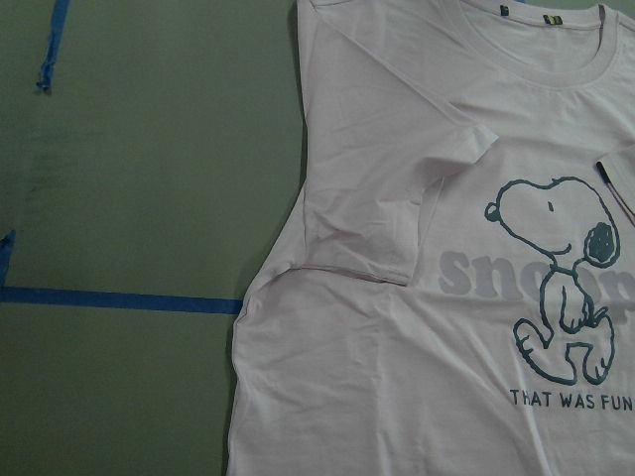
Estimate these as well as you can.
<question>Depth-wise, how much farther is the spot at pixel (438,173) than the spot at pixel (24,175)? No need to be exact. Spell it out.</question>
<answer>Six centimetres.</answer>
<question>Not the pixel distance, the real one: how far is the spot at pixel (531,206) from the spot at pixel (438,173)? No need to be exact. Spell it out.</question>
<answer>Eight centimetres.</answer>
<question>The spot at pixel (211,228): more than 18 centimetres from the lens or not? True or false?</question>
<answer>True.</answer>
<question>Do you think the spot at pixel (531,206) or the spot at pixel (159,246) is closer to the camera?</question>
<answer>The spot at pixel (159,246).</answer>
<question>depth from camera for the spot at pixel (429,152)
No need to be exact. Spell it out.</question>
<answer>Thirty-eight centimetres.</answer>
